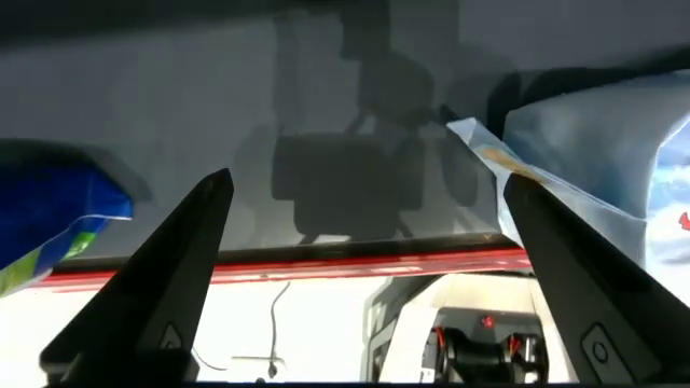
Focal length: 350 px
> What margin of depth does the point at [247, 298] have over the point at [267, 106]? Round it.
The gap is 36 inches.
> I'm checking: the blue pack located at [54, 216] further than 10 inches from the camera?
Nope.
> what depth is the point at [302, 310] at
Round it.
44 inches, roughly.
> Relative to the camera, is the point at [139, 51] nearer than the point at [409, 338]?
Yep.
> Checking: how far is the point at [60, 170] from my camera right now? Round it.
The camera is 8 inches from the point at [60, 170].
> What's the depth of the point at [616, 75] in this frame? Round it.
Maybe 8 inches.
